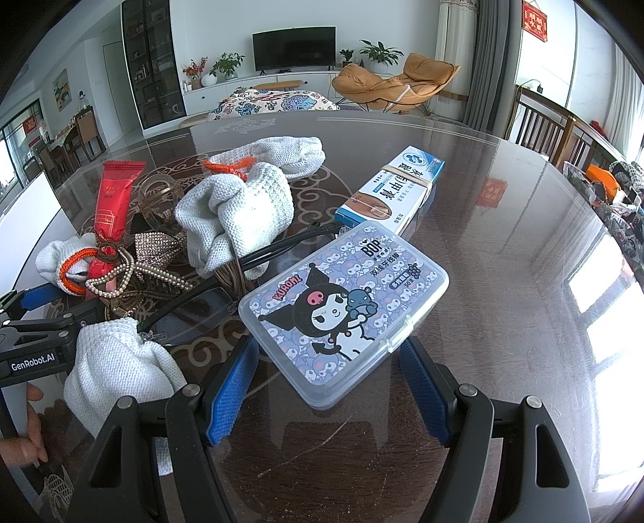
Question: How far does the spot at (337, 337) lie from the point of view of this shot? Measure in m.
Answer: 0.093m

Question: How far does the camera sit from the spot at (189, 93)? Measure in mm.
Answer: 1951mm

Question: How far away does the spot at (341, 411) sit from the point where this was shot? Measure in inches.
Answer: 4.1in

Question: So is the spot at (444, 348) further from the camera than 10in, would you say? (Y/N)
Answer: N

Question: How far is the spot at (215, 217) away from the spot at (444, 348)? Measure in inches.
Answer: 5.7in

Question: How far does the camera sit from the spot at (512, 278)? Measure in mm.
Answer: 150mm

